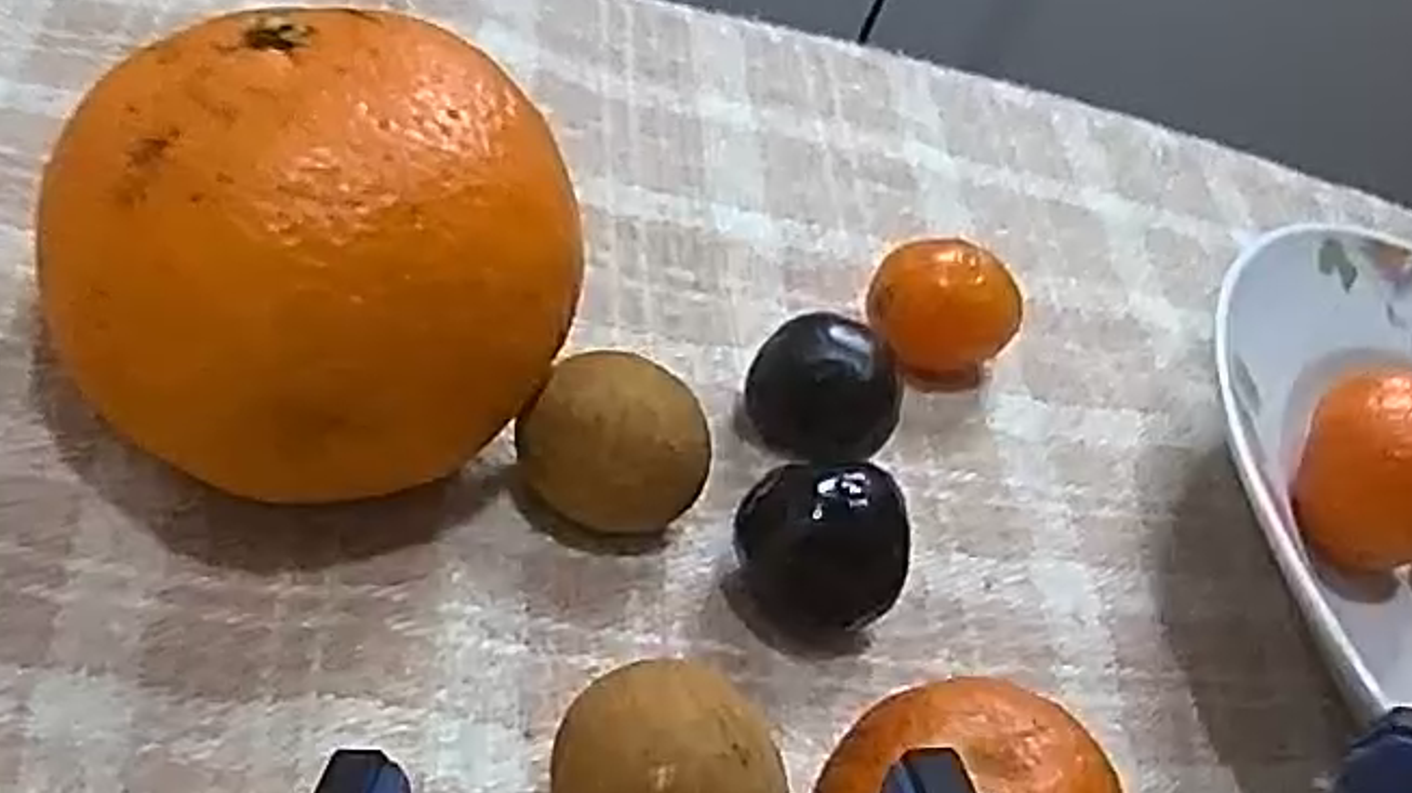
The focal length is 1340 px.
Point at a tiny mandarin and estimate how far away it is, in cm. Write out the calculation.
Location: (943, 307)
Edges: (884, 252), (996, 363)
Apparent span = √((996 - 884)² + (363 - 252)²) = 158 px
True span ≈ 2.8 cm
Distance = focal length × true span / apparent span = 1340 × 2.8 / 158 = 23.7 cm
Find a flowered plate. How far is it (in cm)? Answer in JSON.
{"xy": [1272, 325], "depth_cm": 24.1}
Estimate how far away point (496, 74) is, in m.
0.172
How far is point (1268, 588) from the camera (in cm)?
23.1
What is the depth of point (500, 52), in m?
0.260
